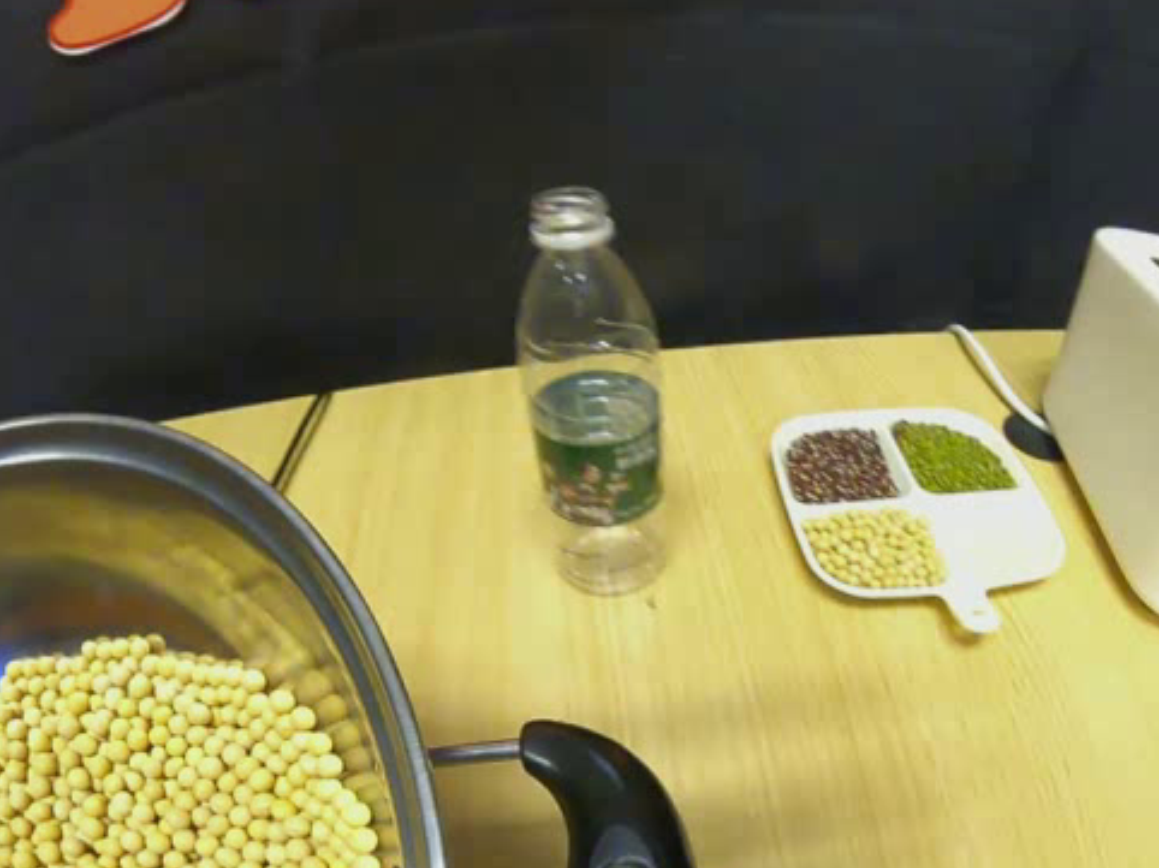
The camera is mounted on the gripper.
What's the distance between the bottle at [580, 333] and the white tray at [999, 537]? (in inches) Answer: 11.1 inches
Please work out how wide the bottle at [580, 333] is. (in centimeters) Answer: 6.1 centimeters
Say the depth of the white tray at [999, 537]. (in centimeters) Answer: 38.9 centimeters
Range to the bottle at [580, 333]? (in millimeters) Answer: 324 millimeters
